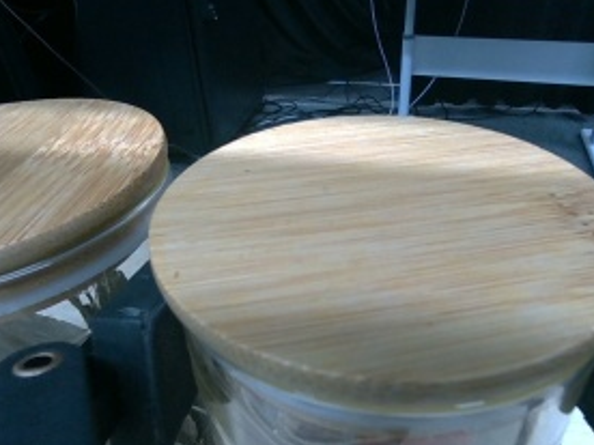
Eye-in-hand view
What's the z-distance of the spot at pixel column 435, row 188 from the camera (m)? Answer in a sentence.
The range from the camera to the spot at pixel column 435, row 188 is 0.079 m.
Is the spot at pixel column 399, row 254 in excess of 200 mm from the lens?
No
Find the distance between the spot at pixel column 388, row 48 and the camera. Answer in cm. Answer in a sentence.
The range from the camera to the spot at pixel column 388, row 48 is 187.1 cm.
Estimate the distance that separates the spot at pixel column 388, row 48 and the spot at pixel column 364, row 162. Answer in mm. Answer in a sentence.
Going straight from the spot at pixel column 388, row 48 to the spot at pixel column 364, row 162 covers 1945 mm.
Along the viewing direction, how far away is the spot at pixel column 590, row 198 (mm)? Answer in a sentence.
Relative to the camera, the spot at pixel column 590, row 198 sits at a depth of 74 mm.
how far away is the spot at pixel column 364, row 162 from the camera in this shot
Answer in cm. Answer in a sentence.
Along the camera's viewing axis, the spot at pixel column 364, row 162 is 8.8 cm out.
